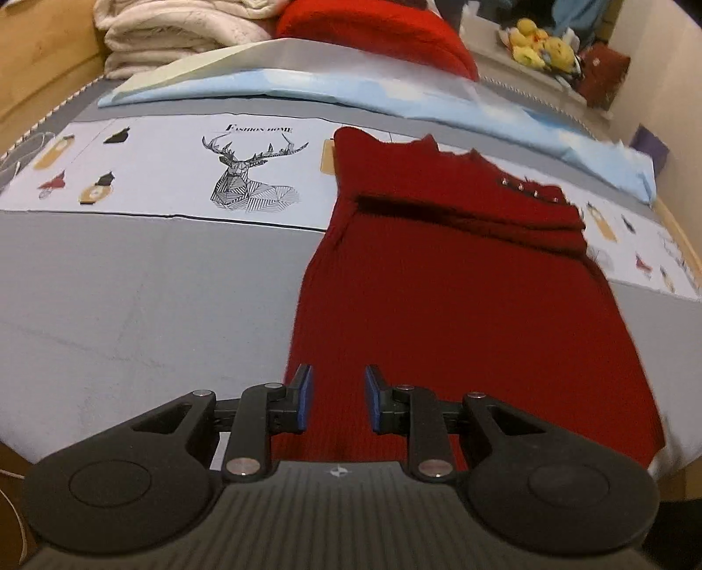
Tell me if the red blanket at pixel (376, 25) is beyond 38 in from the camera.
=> No
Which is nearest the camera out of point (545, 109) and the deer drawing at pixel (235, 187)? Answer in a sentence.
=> Comparing point (545, 109) and the deer drawing at pixel (235, 187), the smaller distance from the camera belongs to the deer drawing at pixel (235, 187).
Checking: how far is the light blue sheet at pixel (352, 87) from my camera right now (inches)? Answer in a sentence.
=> Seen from the camera, the light blue sheet at pixel (352, 87) lies at a depth of 27.0 in.
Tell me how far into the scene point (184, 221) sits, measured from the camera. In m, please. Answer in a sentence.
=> In this image, the depth of point (184, 221) is roughly 0.383 m.
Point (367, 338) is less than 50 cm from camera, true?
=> Yes
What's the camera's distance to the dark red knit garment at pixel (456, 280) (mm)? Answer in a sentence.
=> Measured from the camera, the dark red knit garment at pixel (456, 280) is 375 mm away.
